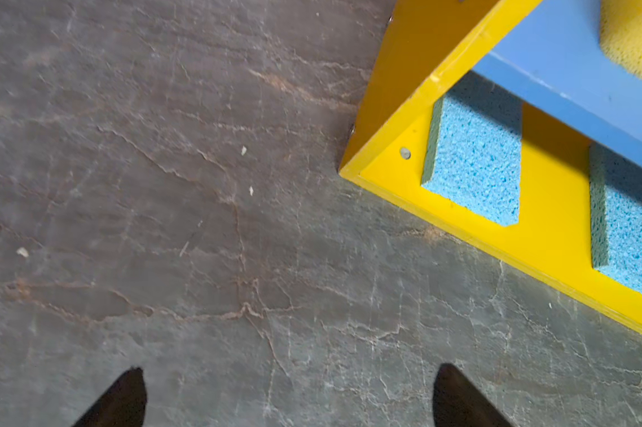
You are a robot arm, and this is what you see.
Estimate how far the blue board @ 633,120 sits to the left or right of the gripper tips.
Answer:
right by 15.9 cm
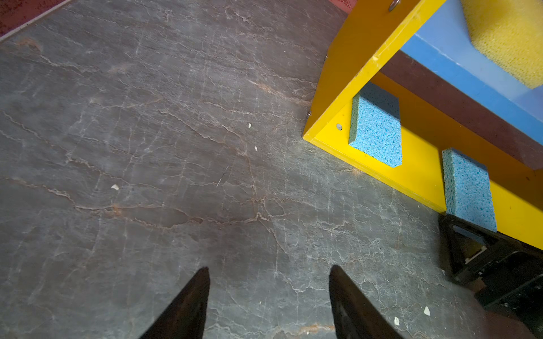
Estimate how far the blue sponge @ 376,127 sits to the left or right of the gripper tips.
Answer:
right by 15.3 cm
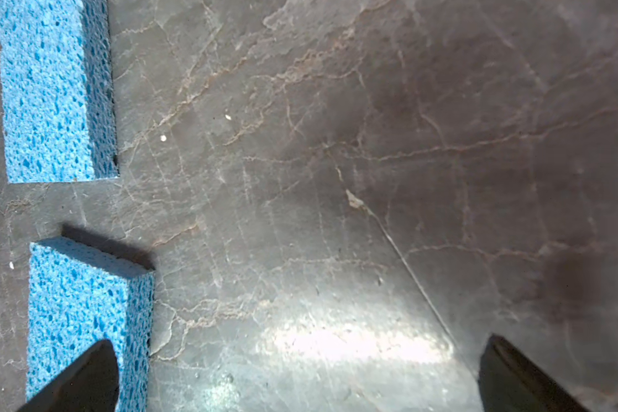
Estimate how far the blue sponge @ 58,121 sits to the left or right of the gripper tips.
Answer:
left by 11.5 cm
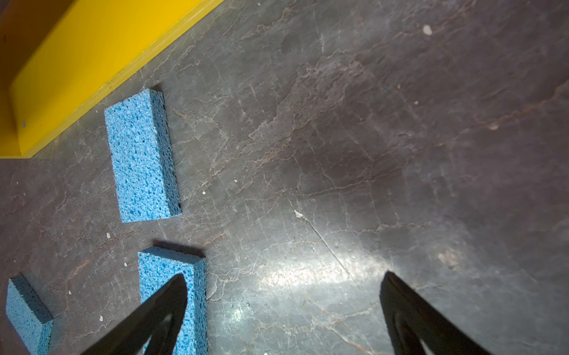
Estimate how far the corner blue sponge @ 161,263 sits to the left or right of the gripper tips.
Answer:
left by 11.6 cm
